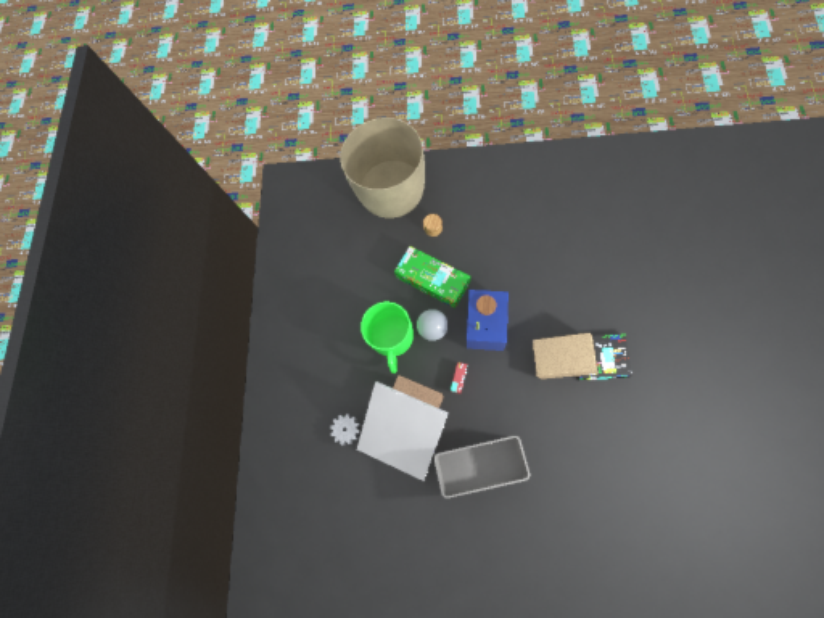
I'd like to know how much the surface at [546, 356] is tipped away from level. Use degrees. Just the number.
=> 19
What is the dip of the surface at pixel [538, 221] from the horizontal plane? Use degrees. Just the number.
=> 0
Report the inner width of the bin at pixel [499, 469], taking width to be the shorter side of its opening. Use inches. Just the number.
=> 2.5
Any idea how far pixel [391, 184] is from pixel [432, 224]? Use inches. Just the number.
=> 5.5
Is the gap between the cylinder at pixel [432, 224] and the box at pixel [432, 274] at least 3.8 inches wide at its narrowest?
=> No.
